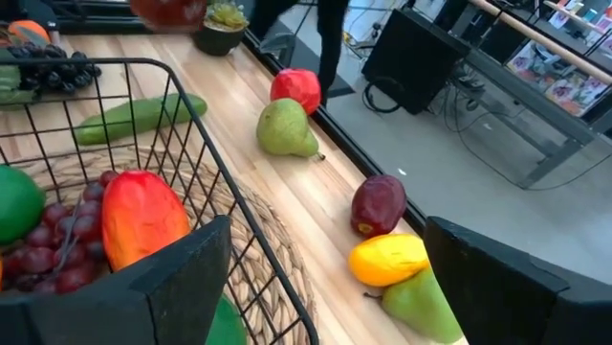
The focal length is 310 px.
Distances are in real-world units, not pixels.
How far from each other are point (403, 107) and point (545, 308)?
255.5cm

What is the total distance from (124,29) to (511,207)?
2.362m

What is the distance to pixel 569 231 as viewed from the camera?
7.071 feet

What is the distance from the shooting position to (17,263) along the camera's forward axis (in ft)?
0.728

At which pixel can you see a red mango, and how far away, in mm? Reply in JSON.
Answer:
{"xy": [142, 225], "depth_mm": 226}

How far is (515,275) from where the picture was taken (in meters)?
0.068

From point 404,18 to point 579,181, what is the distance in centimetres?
211.7

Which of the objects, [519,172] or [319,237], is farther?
[519,172]

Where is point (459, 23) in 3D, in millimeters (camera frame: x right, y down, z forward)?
(1135, -1096, 2262)

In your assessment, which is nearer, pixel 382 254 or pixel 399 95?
pixel 382 254

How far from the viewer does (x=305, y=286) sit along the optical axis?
0.324 m

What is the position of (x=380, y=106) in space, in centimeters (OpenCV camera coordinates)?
(56.0, -49.2, 230.5)

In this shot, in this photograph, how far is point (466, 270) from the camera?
85 mm

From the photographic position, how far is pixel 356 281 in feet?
1.183

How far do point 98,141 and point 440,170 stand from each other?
2.071m

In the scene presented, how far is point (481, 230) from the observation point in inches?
71.98

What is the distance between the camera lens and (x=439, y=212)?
180.5cm

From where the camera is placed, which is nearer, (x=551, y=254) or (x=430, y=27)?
(x=551, y=254)
